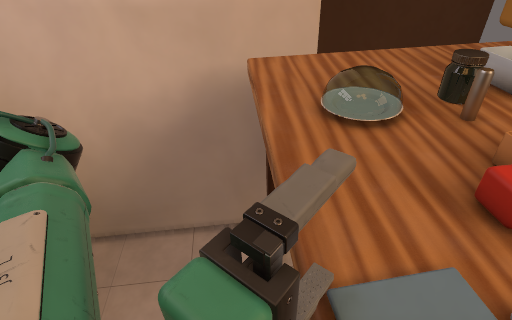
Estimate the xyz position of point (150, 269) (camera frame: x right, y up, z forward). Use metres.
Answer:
(-0.453, -0.470, 1.317)

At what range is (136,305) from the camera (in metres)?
1.186

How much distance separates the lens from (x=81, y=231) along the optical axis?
25.0 centimetres

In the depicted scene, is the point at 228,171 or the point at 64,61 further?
the point at 228,171

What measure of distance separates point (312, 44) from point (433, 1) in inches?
46.58

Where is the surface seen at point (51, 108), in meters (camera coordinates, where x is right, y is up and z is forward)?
(-0.721, 0.182, 1.082)

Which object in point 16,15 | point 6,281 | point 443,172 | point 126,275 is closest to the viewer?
point 6,281

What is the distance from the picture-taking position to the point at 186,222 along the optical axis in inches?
57.80

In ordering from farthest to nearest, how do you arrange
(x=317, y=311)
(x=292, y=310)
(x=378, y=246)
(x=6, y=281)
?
1. (x=378, y=246)
2. (x=317, y=311)
3. (x=6, y=281)
4. (x=292, y=310)

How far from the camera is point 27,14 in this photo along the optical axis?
2.991ft

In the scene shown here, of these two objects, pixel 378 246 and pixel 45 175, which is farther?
pixel 378 246

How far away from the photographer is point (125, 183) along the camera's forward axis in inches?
51.20

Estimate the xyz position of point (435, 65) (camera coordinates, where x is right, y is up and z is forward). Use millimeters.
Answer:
(453, 238, 774)

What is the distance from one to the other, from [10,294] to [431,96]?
0.702m

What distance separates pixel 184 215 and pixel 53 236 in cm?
125.1

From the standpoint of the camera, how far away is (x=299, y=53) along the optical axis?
1061mm

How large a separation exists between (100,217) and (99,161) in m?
0.317

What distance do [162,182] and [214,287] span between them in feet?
4.090

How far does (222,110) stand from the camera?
115.4cm

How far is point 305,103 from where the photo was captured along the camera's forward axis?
61.9 cm

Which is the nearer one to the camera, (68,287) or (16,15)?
(68,287)

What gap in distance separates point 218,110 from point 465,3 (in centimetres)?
164.3

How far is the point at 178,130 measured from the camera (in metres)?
1.183
